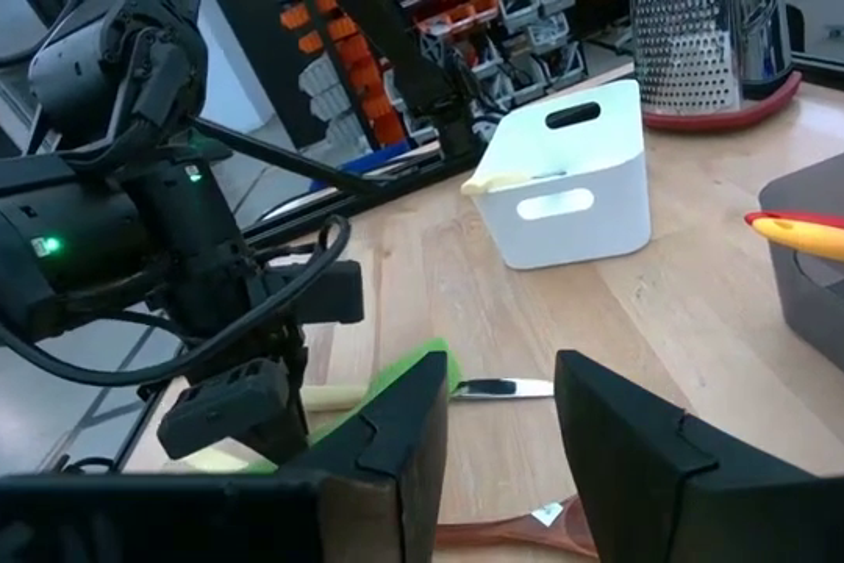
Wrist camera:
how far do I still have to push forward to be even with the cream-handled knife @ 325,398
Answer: ~9.3 in.
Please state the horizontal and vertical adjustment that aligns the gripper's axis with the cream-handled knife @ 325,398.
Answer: 4.2 in left, 6.3 in down.
